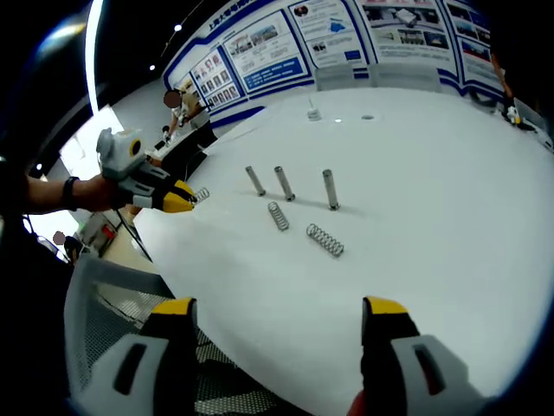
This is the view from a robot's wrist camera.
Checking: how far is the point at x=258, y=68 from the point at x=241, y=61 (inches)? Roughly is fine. Approx. 13 inches
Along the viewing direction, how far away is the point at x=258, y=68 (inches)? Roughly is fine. Approx. 78 inches
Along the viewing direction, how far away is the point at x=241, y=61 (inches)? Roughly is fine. Approx. 77 inches
